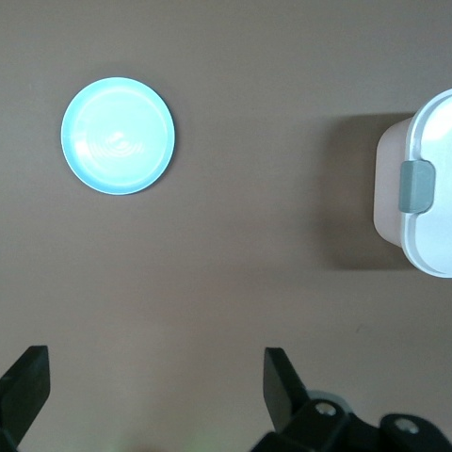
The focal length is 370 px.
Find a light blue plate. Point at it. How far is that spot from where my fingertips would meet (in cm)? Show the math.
Where the fingertips would meet: at (156, 368), depth ≈ 16.4 cm
Light blue plate: at (118, 124), depth ≈ 59.5 cm
Ahead = object depth - fingertip depth = 59.5 - 16.4 = 43.1 cm
Right of the fingertips ≈ -8.9 cm
Down from the fingertips ≈ -23.4 cm
Straight-line distance = √(ahead² + right² + down²) = √(43.1² + (-8.9)² + (-23.4)²) = 49.8 cm
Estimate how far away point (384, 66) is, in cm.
57.0
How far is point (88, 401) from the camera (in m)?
0.68
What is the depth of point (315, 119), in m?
0.59
